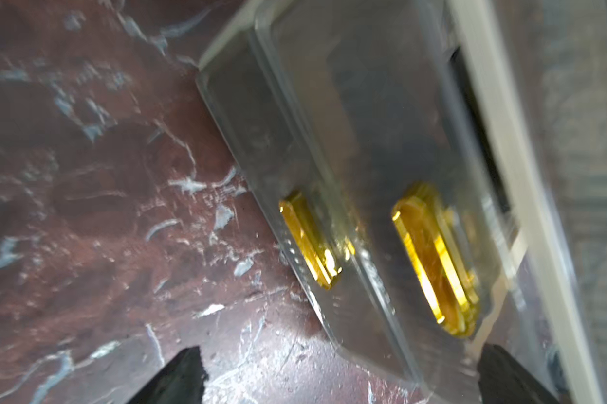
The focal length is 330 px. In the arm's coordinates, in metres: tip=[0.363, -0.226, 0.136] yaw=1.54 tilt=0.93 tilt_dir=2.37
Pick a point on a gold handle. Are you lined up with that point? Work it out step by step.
Gold handle: pixel (293, 205)
Going straight down, the gripper lands at: (197, 300)
Error right in the picture ~ 0.016 m
Error up in the picture ~ 0.047 m
Picture right, in the arm's axes = (cos(yaw), sin(yaw)) = (cos(1.54), sin(1.54)) = (0.031, 1.000)
Picture up, in the arm's axes = (-sin(yaw), cos(yaw)) = (-1.000, 0.031)
Move = error right * picture right + error up * picture up = 0.016 * (0.031, 1.000) + 0.047 * (-1.000, 0.031) = (-0.047, 0.017) m
Goal = tip + move = (0.363, -0.226) + (-0.047, 0.017) = (0.316, -0.209) m
Length of the move = sqrt((-0.047)**2 + 0.017**2) = 0.050 m
Lined up (within 0.02 m)? 0.050 >= 0.02, so no
